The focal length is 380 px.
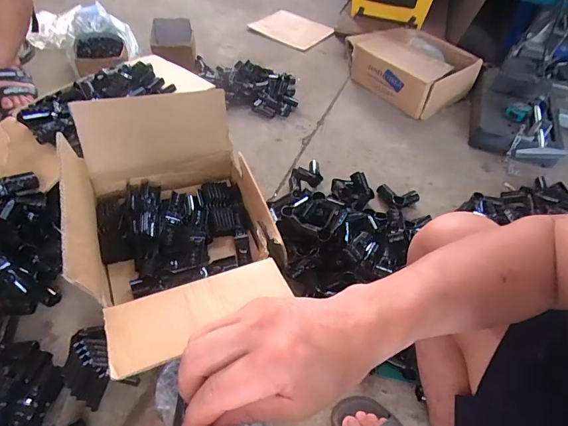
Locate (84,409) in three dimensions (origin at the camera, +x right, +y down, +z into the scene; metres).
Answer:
(-0.337, 0.332, 0.640)

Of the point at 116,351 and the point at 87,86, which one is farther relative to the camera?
the point at 87,86

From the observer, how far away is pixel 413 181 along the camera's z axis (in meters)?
1.045

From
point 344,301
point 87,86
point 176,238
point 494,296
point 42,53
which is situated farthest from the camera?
point 42,53

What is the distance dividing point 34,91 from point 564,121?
5.935 feet

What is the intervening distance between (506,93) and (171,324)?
4.381 feet

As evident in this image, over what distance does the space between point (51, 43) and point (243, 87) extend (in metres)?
0.989

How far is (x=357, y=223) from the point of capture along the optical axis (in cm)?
82.5

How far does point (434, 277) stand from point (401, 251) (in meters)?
0.491

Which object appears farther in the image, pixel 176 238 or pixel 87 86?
pixel 87 86

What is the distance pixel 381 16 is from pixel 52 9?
1.788m

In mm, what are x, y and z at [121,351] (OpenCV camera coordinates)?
(-247, 211, 576)

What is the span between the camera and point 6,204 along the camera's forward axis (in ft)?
2.623

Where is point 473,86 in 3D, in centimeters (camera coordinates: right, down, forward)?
(67.3, -44.9, 134.4)

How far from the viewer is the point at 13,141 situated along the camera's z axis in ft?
3.069

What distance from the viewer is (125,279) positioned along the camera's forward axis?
75.3 centimetres

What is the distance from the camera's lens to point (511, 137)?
1153 mm

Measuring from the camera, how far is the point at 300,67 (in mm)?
1439

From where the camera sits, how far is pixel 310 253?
77.9 cm

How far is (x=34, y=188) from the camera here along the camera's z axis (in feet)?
2.693

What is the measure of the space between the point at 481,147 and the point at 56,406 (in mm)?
1258

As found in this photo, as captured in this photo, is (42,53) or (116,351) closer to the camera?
(116,351)

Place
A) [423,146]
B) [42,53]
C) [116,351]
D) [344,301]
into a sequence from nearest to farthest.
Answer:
[344,301] < [116,351] < [423,146] < [42,53]
